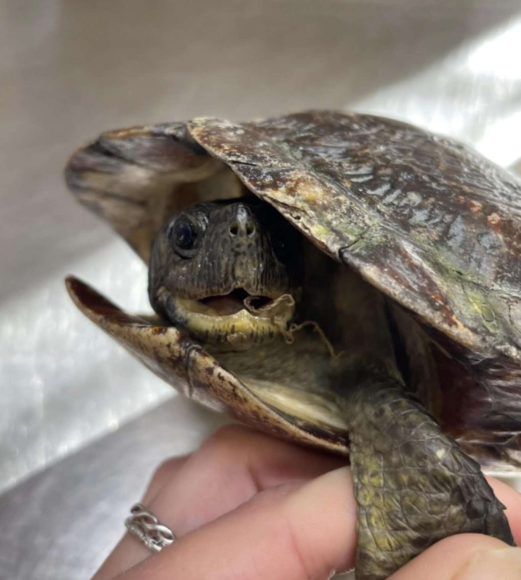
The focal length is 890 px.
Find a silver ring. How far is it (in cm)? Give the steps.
Location: (148, 528)
Edge pixels: (130, 512), (168, 545)
Apparent size = sqrt((168 - 130)**2 + (545 - 512)**2) = 50 px
True size ~ 1.6 cm
Distance from the camera = focal length * true size / apparent size = 890 * 1.6 / 50 = 28.5 cm
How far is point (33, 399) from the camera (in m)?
0.414
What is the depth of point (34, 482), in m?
0.397
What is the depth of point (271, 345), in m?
0.273
